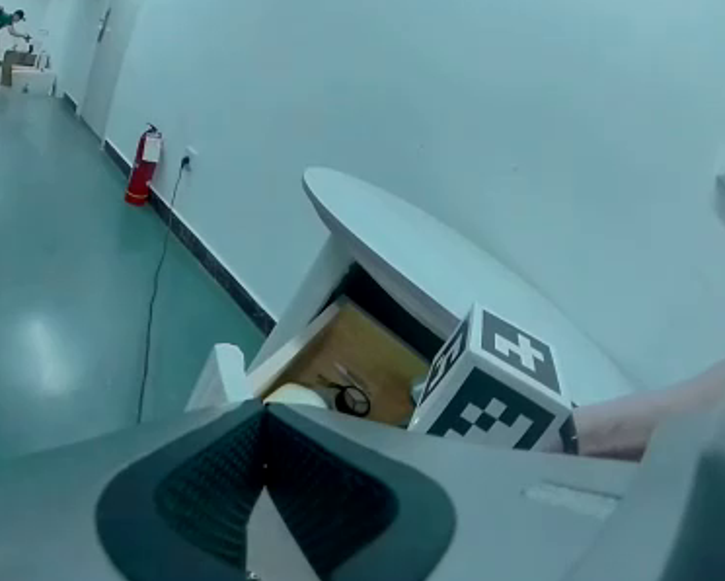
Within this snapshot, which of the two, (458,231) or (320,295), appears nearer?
(320,295)

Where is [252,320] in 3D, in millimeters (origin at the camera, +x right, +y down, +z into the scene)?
(-479, 143, 1244)

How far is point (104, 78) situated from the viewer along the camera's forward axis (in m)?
1.531

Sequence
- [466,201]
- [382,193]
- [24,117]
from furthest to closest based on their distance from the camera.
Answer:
[24,117], [466,201], [382,193]

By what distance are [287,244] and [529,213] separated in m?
0.797

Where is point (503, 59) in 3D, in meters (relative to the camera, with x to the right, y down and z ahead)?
(0.439, -0.607, 0.694)

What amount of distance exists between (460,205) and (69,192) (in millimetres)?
1972

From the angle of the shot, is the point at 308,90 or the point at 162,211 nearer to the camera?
the point at 308,90

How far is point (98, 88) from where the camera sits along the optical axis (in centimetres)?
158.9

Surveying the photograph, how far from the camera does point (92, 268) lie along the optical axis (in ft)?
2.882

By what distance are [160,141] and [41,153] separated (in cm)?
117.9

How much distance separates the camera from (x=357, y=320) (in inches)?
17.68

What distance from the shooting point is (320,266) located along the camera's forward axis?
1.534ft

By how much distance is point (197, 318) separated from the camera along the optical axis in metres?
1.066

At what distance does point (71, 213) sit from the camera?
98.1 cm

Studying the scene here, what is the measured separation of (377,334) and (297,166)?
0.799 metres

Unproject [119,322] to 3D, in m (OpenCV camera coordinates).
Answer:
(-0.848, 0.141, 0.814)

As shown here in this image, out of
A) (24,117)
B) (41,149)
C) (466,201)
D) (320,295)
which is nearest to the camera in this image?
(320,295)

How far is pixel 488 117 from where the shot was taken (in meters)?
0.755

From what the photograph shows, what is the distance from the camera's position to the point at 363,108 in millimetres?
873

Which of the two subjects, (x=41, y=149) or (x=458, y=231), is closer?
(x=458, y=231)

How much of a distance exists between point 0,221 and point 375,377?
1.672m

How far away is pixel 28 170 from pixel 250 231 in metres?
1.625
